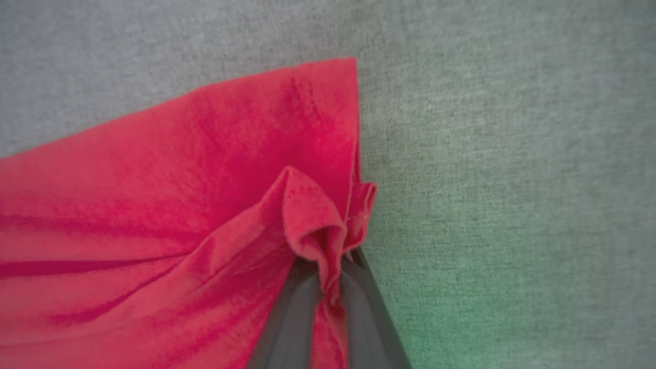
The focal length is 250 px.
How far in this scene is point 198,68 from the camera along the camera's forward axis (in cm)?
9.0

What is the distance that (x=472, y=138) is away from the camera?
8.2 centimetres

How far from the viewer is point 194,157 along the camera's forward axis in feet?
0.282

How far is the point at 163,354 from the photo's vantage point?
9.8cm

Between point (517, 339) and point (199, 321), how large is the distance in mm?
117

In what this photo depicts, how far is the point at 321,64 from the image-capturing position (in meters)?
0.079

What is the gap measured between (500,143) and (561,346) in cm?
7.7

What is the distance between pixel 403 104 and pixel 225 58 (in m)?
0.064

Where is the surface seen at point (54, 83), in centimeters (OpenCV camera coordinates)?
(-11.0, -4.1, 9.7)

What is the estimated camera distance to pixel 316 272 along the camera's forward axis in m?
0.073

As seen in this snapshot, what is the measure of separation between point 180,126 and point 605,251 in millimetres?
147

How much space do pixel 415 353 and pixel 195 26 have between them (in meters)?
0.145

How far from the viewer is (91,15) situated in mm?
93

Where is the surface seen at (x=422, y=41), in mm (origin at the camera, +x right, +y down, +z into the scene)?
(31, -46, 82)

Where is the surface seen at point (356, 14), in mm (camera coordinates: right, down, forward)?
(10, -56, 84)

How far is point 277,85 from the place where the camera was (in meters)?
0.080

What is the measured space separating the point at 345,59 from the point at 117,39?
87 mm

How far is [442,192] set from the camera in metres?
0.085
